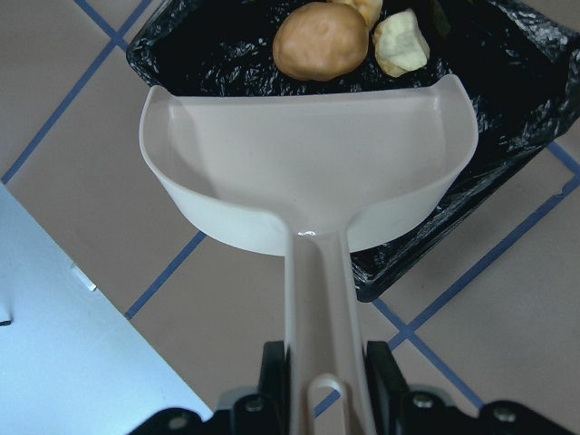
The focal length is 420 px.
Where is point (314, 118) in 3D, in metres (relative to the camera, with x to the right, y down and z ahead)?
(0.012, -0.056, 0.233)

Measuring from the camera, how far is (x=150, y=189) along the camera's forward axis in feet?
1.644

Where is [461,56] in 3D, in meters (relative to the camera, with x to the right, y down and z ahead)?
(0.149, -0.143, 0.371)

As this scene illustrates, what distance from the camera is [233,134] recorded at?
0.769ft

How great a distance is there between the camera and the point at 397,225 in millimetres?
213

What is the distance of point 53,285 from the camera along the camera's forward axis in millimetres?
1401

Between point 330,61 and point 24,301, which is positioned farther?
point 24,301

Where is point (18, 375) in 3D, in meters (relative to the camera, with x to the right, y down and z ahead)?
(-0.956, 0.547, 1.459)

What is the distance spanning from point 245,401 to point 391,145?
0.527ft

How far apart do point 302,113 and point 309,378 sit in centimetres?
14.5

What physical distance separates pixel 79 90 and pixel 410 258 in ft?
1.431

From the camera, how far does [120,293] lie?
517 millimetres

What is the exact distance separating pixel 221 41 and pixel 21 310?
56.16 inches

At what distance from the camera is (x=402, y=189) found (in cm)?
22.5

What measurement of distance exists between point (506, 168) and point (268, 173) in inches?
7.85

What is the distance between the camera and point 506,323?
43.3 centimetres

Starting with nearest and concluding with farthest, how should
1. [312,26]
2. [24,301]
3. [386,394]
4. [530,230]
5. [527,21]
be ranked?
[386,394] < [527,21] < [312,26] < [530,230] < [24,301]

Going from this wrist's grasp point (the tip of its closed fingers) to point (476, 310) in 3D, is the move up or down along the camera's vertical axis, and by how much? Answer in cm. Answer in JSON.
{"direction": "down", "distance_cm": 3.8}

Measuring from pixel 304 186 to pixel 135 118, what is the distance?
1.146 ft

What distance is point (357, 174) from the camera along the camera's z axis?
0.746 ft

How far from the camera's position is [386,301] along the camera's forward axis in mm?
455

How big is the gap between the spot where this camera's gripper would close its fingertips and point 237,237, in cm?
8.0

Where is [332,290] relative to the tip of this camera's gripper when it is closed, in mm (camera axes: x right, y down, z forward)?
(3, -30, 0)

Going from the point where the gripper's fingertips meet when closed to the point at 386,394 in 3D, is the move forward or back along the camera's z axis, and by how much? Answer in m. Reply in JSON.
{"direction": "back", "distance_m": 0.038}

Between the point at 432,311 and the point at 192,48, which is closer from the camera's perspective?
the point at 192,48

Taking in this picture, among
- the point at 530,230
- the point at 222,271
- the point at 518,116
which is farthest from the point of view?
the point at 222,271
